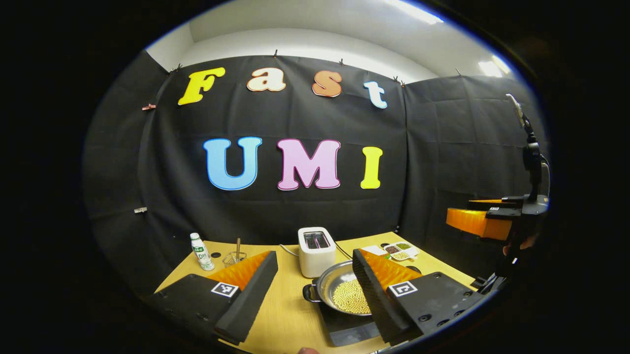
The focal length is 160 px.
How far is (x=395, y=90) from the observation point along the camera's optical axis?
1.007 meters

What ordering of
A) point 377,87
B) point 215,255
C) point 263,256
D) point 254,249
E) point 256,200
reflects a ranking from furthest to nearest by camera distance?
point 377,87 > point 256,200 > point 254,249 > point 215,255 > point 263,256

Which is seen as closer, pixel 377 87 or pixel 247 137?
pixel 247 137

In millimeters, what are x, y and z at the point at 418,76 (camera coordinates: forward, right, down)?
(1050, 1064, -1251)

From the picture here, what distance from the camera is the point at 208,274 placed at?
420 mm

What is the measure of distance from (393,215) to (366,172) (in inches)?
18.73

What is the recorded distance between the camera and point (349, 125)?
942mm

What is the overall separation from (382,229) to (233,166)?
3.766 feet

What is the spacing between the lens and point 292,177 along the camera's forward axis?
0.892 metres

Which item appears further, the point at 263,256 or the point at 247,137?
the point at 247,137

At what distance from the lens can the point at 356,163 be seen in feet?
3.242

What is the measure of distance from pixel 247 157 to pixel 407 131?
1.184 metres

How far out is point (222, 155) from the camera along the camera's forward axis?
751 mm

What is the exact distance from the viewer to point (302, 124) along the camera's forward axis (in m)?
0.863

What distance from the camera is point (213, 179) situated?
0.751 metres

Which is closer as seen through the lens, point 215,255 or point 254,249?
point 215,255

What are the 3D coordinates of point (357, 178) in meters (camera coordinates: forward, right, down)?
(1.003, 0.249, -0.012)

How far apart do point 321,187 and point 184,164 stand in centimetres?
85.4

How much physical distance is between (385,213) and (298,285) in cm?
87.7

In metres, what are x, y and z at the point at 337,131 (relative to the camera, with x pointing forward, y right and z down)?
(0.927, 0.117, -0.338)

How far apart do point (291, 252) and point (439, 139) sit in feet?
4.012

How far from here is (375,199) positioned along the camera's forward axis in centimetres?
106.3

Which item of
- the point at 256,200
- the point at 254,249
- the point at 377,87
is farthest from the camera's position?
the point at 377,87
